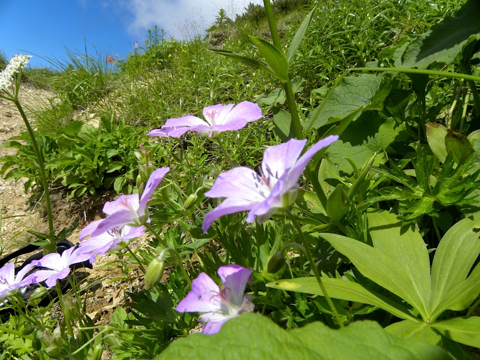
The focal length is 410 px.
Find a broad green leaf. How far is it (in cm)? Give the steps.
Location: (344, 294)
Edges: (268, 283), (419, 319)
Apparent size = √((419 − 268)² + (319 − 283)²) = 155 px
Actual size ≈ 4.9 cm
Distance = focal length × actual size / apparent size = 410 × 4.9 / 155 = 13.0 cm
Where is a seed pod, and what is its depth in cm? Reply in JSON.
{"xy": [154, 272], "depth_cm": 12.2}
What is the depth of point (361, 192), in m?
0.181
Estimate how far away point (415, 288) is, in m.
0.135
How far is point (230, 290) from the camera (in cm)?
11.4
